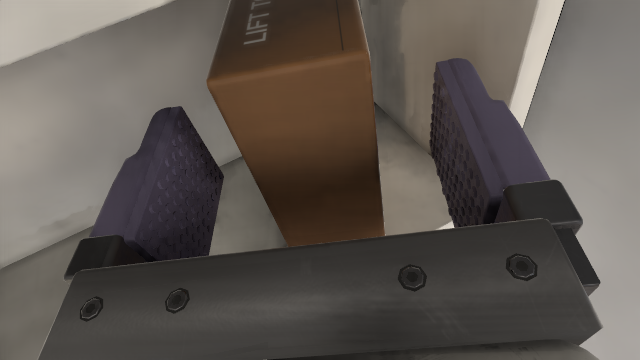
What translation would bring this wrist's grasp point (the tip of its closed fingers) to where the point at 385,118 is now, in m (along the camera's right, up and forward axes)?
(0.046, 0.022, 0.112)

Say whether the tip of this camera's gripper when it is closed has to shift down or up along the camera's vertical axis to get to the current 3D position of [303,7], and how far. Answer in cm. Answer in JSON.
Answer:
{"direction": "up", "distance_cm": 2.9}

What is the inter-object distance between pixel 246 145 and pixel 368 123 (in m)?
0.035

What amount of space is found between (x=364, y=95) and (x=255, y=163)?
3.9 centimetres

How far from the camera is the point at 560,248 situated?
2.37 inches

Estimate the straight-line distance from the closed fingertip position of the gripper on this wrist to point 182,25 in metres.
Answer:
0.097

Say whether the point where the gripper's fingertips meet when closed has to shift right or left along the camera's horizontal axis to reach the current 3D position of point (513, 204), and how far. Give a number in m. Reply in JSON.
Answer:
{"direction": "right", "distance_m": 0.042}

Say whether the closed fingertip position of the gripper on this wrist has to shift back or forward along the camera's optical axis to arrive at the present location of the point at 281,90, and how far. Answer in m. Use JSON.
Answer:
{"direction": "back", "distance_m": 0.042}

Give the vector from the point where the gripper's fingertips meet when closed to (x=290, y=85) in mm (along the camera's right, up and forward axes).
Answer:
(-5, 4, -43)

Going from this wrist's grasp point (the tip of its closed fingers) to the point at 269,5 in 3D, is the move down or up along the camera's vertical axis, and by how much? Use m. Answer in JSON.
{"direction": "up", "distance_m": 0.032}

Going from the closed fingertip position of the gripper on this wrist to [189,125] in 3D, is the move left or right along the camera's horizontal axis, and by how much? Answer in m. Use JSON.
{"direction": "left", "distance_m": 0.043}

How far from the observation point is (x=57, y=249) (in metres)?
0.221

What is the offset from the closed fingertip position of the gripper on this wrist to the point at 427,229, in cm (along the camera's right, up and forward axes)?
(5.7, -4.4, 5.4)

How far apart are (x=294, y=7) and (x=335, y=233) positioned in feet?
0.261

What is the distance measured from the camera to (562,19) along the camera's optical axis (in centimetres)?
29.6

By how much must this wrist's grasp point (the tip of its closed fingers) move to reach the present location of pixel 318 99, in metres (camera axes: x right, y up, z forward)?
(0.002, 0.001, -0.040)

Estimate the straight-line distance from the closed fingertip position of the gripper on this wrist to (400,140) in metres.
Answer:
0.110

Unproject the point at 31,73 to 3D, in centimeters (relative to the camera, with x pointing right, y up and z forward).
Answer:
(-12.9, 4.8, 16.1)

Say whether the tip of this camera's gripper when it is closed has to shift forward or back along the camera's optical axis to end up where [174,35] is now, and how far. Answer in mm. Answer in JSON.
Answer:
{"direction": "forward", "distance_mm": 47}

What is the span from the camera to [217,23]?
7.16 inches
